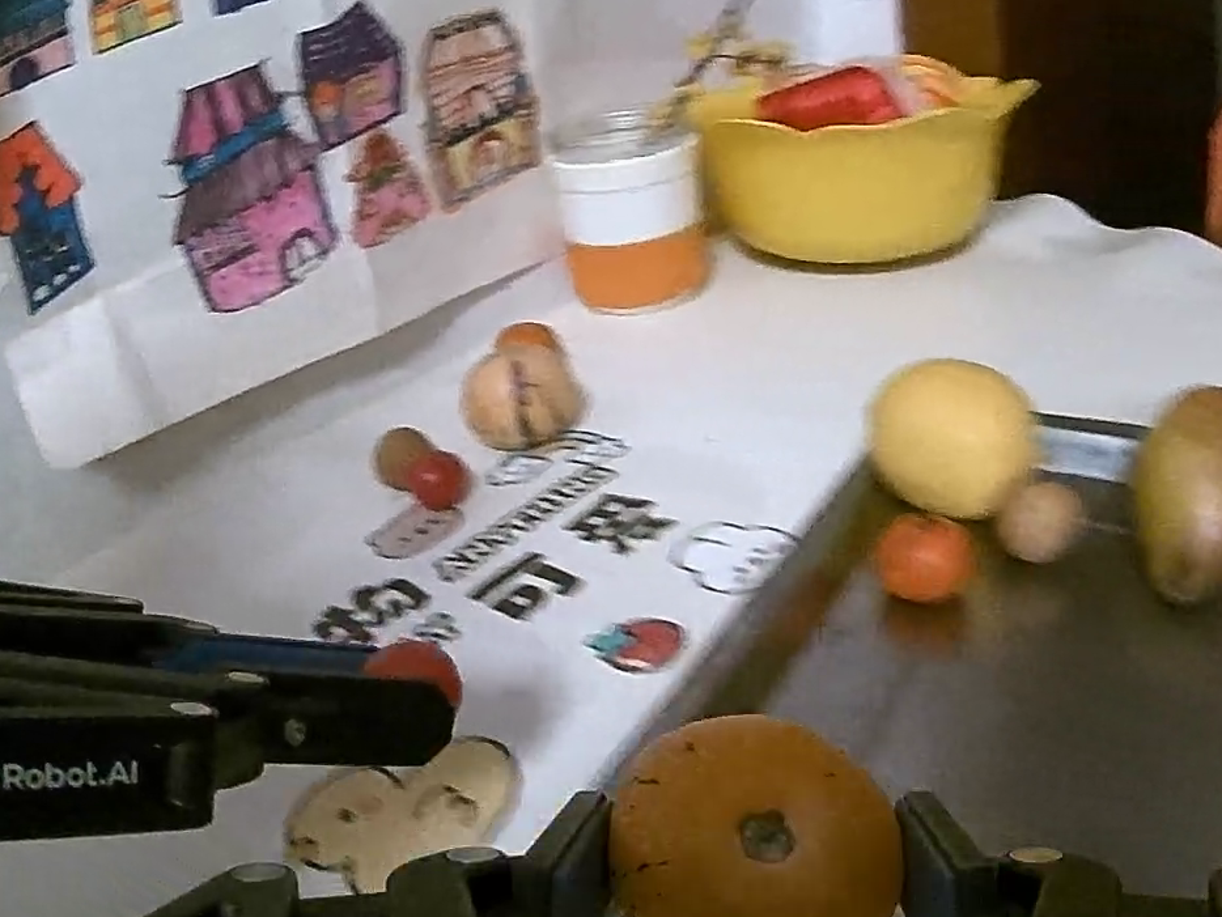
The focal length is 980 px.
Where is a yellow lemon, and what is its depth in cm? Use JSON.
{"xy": [950, 438], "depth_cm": 31.7}
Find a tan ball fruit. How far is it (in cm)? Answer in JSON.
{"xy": [1042, 519], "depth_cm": 30.6}
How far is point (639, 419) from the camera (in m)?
0.433
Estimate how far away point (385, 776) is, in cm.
26.9
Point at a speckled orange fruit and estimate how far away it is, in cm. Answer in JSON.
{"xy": [754, 857], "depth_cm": 12.3}
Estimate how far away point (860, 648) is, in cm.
29.3
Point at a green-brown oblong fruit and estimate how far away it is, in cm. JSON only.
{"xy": [1203, 491], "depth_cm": 27.8}
